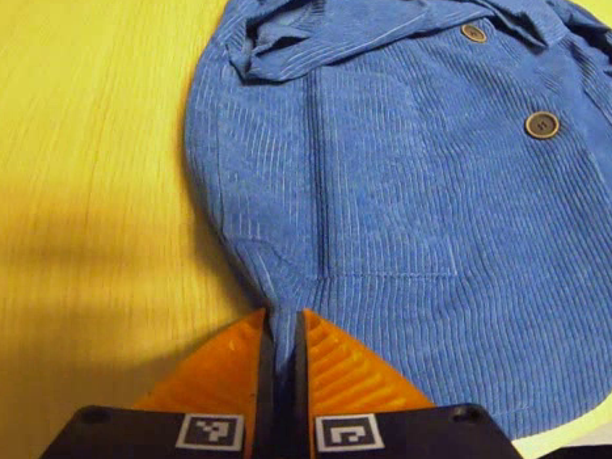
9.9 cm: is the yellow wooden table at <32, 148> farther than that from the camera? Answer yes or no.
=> yes
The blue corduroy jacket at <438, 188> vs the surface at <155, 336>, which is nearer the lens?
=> the surface at <155, 336>
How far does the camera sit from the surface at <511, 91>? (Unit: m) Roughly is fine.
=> about 0.23 m
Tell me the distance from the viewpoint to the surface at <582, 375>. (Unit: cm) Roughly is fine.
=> about 14 cm
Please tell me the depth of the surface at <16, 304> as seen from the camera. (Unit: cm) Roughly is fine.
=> about 15 cm
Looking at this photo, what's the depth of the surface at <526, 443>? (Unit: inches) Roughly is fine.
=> about 5 in
